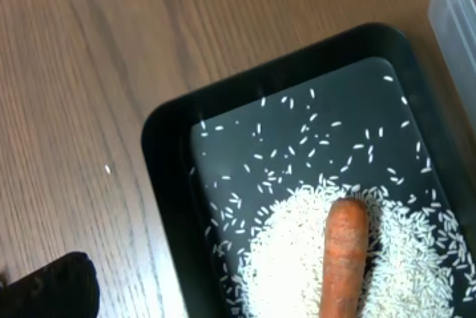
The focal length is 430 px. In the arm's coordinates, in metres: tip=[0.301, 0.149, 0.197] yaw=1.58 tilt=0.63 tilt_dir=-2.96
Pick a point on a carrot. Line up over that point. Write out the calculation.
Carrot: at (347, 229)
Spot straight below the gripper: (329, 223)
Offset right in the image ≈ 0.011 m
Offset up in the image ≈ -0.003 m
Image right, in the arm's axes = (cos(yaw), sin(yaw)) = (cos(1.58), sin(1.58)) = (-0.009, 1.000)
Image up, in the arm's axes = (-sin(yaw), cos(yaw)) = (-1.000, -0.009)
Move = offset right · image right + offset up · image up = 0.011 · (-0.009, 1.000) + (-0.003) · (-1.000, -0.009) = (0.003, 0.011) m
New position = tip + move = (0.301, 0.149) + (0.003, 0.011) = (0.304, 0.160) m
Distance to move = √(0.003² + 0.011²) = 0.011 m
Already lined up (within 0.02 m)? 0.011 < 0.02, so yes
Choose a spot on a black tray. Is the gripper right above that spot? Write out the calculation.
Black tray: at (335, 75)
Spot straight below the gripper: (329, 223)
Offset right in the image ≈ 0.003 m
Offset up in the image ≈ 0.102 m
Image right, in the arm's axes = (cos(yaw), sin(yaw)) = (cos(1.58), sin(1.58)) = (-0.009, 1.000)
Image up, in the arm's axes = (-sin(yaw), cos(yaw)) = (-1.000, -0.009)
Move = offset right · image right + offset up · image up = 0.003 · (-0.009, 1.000) + 0.102 · (-1.000, -0.009) = (-0.102, 0.002) m
New position = tip + move = (0.301, 0.149) + (-0.102, 0.002) = (0.199, 0.151) m
Distance to move = √((-0.102)² + 0.002²) = 0.102 m
Lined up (within 0.02 m)? 0.102 ≥ 0.02, so no
